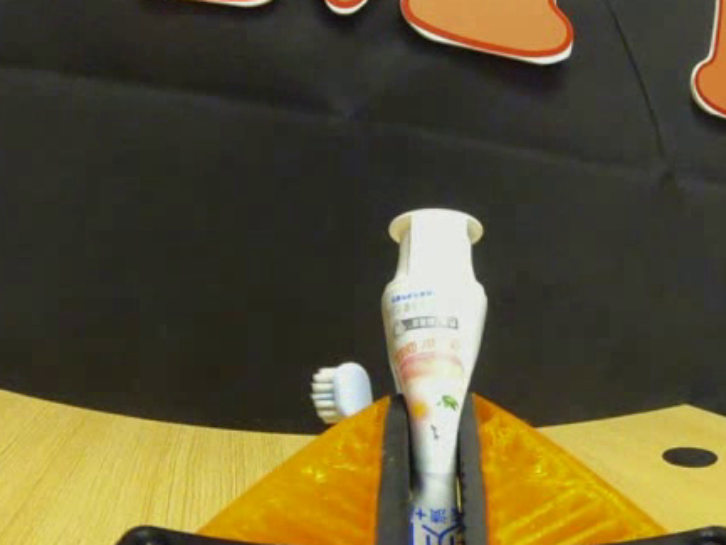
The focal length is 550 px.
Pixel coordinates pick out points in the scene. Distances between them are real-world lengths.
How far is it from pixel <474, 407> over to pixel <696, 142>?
~481 mm.
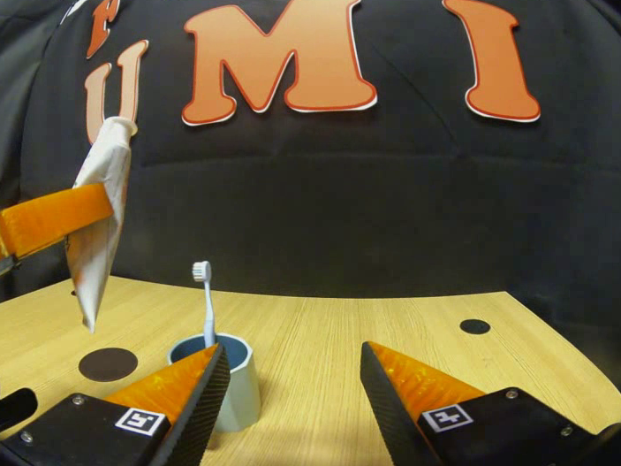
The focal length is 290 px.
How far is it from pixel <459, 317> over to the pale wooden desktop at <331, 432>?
~343 mm.
